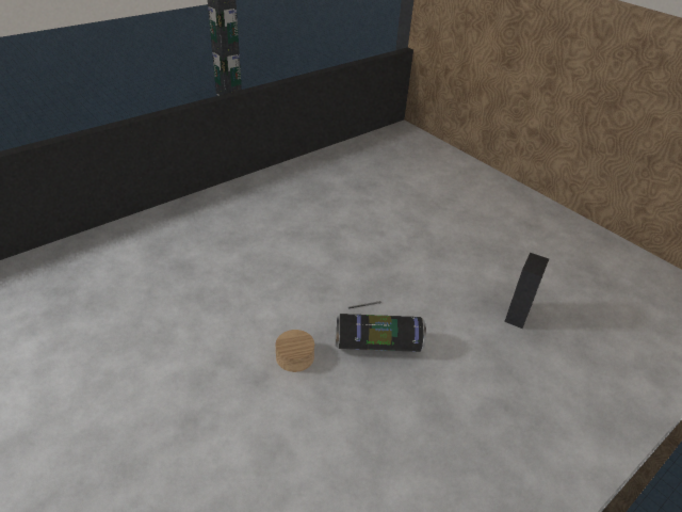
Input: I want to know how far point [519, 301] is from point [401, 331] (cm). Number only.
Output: 20.5
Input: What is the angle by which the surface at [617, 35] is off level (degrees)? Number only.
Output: 90
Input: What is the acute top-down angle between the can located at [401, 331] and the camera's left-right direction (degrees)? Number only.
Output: 0
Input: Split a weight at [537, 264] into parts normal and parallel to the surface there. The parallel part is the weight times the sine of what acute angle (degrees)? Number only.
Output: 0
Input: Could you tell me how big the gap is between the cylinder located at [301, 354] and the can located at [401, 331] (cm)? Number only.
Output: 3.2
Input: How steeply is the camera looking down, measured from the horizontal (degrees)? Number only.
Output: 39
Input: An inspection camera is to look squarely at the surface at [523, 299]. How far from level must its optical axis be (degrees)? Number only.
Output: 0
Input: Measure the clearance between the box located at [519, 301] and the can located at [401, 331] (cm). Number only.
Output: 14.9
